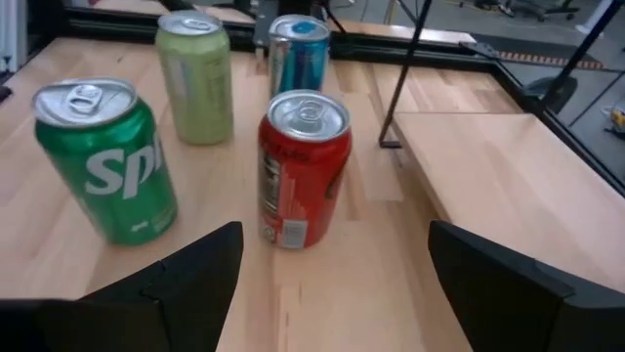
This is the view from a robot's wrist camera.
Determine whether the red can located at x=304, y=169 is positioned at a distance of less than 10 centimetres from the camera.
A. Yes
B. No
B
Say the depth of the spot at x=141, y=172.
A. 44.0 centimetres
B. 21.1 centimetres
B
The shelf board located at x=493, y=176 — depth?
A. 16.0 centimetres
B. 8.4 centimetres
C. 57.3 centimetres
D. 30.3 centimetres
D
I want the one farther from the camera, the spot at x=300, y=331 or the spot at x=424, y=169.
A. the spot at x=300, y=331
B. the spot at x=424, y=169
B
Do you think the spot at x=198, y=197 or the spot at x=308, y=133 is closer to the camera?
A. the spot at x=308, y=133
B. the spot at x=198, y=197
A
Could you check which is nearer to the camera, the spot at x=425, y=286 or the spot at x=449, y=45?
A. the spot at x=449, y=45
B. the spot at x=425, y=286
B
Estimate how far the shelf board located at x=493, y=176 lies from the red can located at x=304, y=169 in the physical scene.
A. 9.9 centimetres
B. 20.7 centimetres
C. 43.1 centimetres
B
